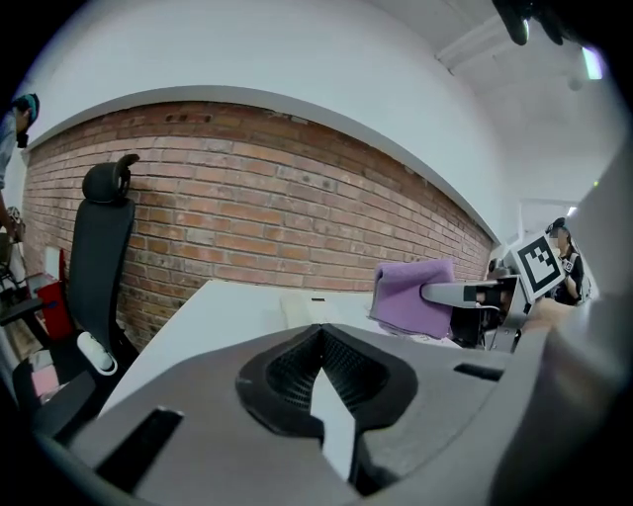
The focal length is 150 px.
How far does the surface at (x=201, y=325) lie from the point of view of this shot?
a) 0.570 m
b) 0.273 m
b) 0.273 m

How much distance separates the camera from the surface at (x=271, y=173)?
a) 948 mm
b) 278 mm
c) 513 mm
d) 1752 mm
c) 513 mm

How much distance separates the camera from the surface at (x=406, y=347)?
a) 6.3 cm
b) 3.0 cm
a) 6.3 cm

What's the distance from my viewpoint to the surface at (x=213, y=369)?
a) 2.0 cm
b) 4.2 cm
b) 4.2 cm

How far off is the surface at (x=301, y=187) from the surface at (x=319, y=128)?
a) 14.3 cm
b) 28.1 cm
b) 28.1 cm

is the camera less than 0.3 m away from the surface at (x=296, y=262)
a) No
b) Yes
a) No

